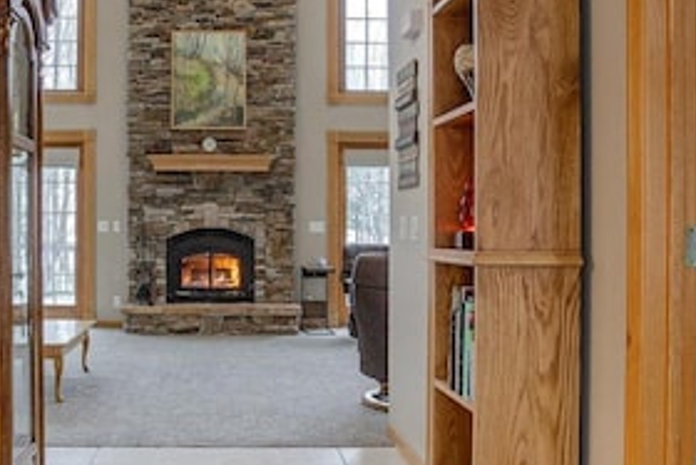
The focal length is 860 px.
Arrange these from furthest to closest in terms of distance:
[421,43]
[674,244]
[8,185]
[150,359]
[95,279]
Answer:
[95,279], [150,359], [421,43], [8,185], [674,244]

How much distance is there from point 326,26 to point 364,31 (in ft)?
1.47

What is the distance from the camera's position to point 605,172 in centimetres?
215

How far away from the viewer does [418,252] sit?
4012mm

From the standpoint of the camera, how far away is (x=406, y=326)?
14.1 feet

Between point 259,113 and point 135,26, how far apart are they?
1648mm

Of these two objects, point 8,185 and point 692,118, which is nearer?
point 692,118

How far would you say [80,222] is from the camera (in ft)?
30.2

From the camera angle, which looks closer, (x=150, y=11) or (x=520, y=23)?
(x=520, y=23)

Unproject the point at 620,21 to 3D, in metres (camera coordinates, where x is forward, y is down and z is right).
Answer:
(2.07, -0.47, 0.59)

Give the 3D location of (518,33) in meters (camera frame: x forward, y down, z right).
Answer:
(2.20, -0.48, 0.40)

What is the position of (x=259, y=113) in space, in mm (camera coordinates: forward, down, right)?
(9369, -1287, -980)

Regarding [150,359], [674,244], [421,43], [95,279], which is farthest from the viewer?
[95,279]

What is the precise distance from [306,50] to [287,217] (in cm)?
186

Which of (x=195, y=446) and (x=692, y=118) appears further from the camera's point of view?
(x=195, y=446)

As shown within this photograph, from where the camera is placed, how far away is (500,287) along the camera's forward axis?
2173 millimetres

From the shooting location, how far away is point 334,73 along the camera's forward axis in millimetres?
9687

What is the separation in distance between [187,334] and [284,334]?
101 cm

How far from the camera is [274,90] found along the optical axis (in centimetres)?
940

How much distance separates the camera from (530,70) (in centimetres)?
220

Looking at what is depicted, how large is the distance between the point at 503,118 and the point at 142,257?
292 inches

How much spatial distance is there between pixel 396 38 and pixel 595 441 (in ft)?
9.20

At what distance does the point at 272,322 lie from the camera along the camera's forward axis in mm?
9106
